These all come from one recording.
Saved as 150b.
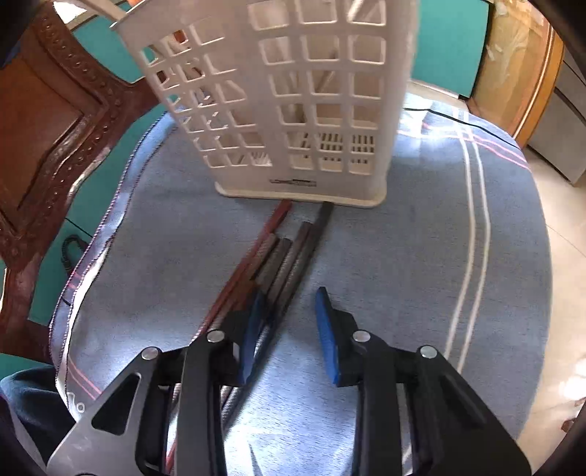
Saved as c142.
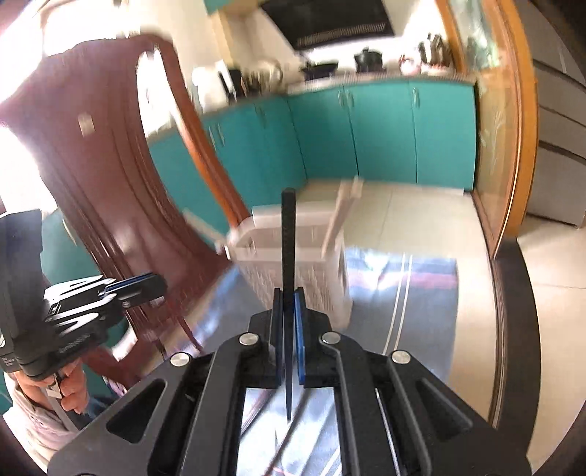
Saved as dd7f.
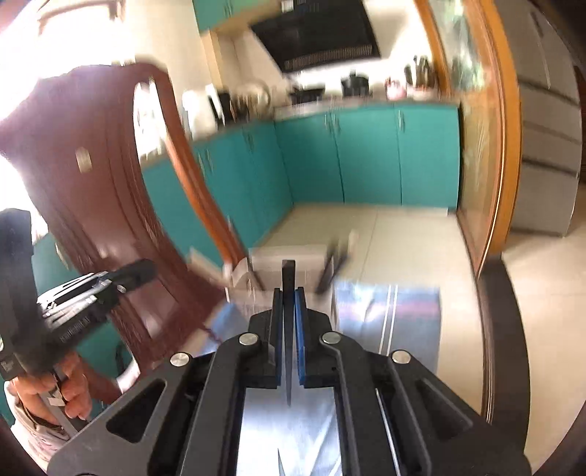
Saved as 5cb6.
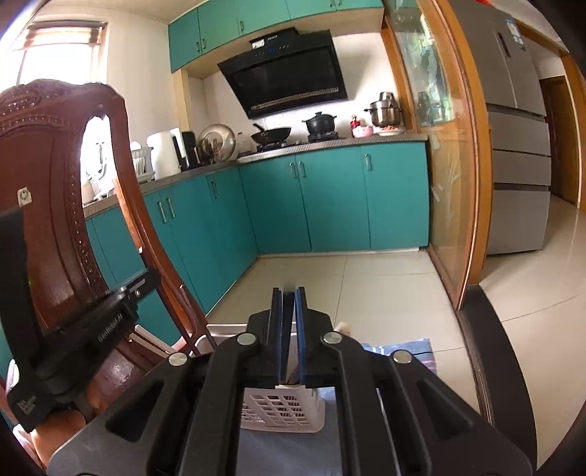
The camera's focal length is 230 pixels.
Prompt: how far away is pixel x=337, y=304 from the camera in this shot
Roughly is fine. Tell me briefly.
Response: Estimated at 45 inches.

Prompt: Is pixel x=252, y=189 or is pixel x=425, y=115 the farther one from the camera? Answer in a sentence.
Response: Pixel x=252, y=189 is farther.

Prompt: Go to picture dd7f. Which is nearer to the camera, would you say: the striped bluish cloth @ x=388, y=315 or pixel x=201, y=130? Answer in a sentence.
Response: The striped bluish cloth @ x=388, y=315 is the nearer one.

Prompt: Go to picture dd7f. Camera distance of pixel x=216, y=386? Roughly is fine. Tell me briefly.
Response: Approximately 2 inches.

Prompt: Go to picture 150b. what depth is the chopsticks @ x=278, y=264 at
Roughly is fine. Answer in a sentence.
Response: It's about 6 inches away.

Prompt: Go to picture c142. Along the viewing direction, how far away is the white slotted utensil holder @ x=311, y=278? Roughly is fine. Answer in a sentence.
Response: That's 10 inches.

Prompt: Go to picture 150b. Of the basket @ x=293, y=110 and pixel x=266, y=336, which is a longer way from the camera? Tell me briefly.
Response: Farther: pixel x=266, y=336

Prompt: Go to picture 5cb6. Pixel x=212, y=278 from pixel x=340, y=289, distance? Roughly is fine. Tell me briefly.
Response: Looks like 29 inches.

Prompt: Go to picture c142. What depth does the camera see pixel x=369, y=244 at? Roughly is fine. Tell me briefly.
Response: About 43 inches.

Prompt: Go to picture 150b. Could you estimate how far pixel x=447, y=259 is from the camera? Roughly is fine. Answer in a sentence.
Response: Its depth is about 5 inches.

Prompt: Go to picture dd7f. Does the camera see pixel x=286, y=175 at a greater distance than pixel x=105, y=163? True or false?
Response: True.

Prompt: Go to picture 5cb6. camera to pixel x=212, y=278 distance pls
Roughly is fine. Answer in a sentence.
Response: The depth is 49 inches.

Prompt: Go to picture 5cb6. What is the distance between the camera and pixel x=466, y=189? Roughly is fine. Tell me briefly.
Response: Somewhere near 29 inches.

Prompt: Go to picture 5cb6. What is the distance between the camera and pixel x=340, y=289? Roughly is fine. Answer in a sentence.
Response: It's roughly 49 inches from the lens.

